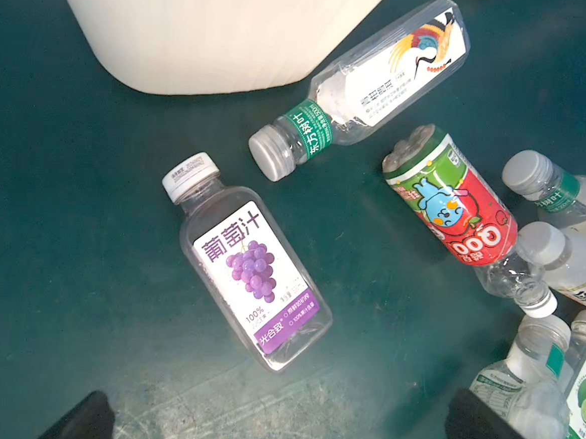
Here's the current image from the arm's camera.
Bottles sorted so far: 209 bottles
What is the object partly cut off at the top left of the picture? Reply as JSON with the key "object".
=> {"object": "white container"}
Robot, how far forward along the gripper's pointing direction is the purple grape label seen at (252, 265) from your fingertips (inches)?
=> 5.2
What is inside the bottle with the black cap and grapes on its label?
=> Its cap is white, and the bottle looks empty.
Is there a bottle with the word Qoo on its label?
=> Yes, one bottle has Qoo on its label.
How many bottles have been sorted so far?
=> So far, 209 bottles have been sorted.
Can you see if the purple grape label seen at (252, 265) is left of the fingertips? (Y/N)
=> Y
